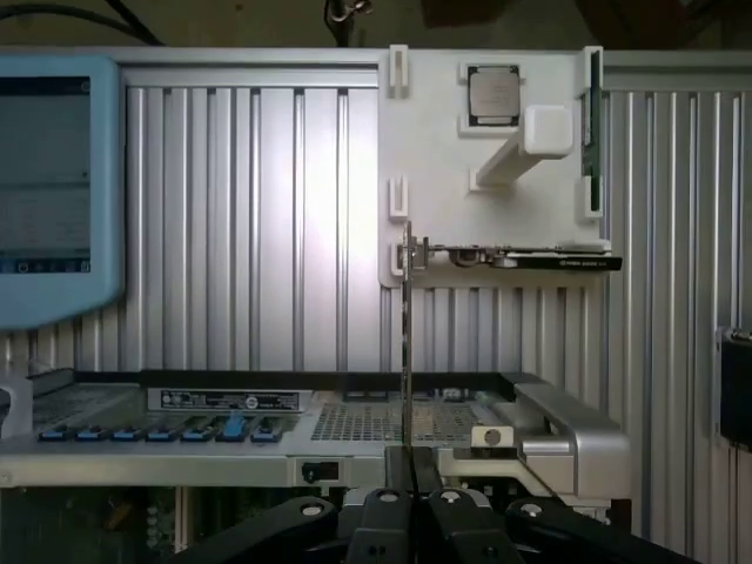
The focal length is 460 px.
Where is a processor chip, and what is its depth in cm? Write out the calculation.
Pixel: (491, 85)
Edges: (494, 66), (494, 126)
Apparent size = 126 - 66 = 60 px
Real size ≈ 5.3 cm
Depth = focal length · real size / apparent size = 460 · 5.3 / 60 = 40.6 cm
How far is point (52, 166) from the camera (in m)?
0.379
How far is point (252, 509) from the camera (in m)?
0.398
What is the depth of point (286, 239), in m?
0.415
